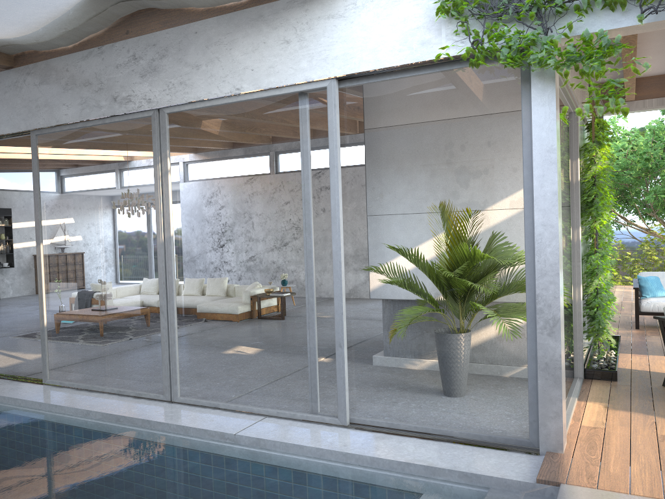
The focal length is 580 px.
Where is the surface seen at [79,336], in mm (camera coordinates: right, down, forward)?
(-2613, 896, 5949)

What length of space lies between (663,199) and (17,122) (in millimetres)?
14238

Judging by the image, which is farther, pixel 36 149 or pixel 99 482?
pixel 36 149

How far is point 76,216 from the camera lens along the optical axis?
5890 millimetres

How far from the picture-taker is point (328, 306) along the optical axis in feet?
15.0

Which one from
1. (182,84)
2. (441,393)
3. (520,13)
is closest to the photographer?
(520,13)

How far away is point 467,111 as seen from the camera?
161 inches

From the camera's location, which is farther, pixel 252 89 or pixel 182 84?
pixel 182 84

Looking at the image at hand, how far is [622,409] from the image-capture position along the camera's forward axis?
466 cm

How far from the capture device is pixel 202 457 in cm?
418

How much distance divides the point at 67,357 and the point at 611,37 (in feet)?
18.7

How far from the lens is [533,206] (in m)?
3.91

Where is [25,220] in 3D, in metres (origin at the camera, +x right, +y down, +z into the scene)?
(-8.93, -0.84, 16.73)

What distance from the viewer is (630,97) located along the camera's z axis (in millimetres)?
9978

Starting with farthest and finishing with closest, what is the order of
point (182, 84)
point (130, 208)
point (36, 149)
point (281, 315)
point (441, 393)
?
point (36, 149)
point (130, 208)
point (182, 84)
point (281, 315)
point (441, 393)

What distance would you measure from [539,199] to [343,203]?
4.89ft

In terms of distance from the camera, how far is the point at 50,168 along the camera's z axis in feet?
19.8

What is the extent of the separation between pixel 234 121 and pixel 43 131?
2489 millimetres

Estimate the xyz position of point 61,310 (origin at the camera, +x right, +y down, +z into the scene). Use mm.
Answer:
(-2855, 646, 6064)

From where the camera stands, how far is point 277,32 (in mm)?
4675

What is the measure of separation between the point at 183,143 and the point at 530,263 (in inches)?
124

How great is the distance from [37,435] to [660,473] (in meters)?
4.62

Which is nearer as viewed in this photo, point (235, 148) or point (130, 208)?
point (235, 148)
